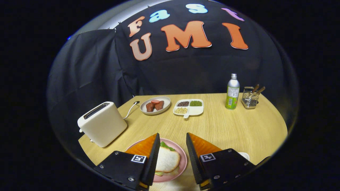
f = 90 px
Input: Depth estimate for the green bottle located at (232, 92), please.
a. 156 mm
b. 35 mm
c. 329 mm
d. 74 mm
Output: c
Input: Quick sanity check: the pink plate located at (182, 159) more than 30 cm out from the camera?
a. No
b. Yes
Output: a
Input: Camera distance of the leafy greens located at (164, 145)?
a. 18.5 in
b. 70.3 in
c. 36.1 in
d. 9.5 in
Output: d
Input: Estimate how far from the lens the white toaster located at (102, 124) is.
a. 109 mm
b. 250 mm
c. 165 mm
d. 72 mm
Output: b
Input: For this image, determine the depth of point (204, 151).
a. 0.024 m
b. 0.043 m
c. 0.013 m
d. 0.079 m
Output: d
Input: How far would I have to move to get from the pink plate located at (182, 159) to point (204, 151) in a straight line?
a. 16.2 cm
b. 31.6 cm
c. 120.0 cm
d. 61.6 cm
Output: a
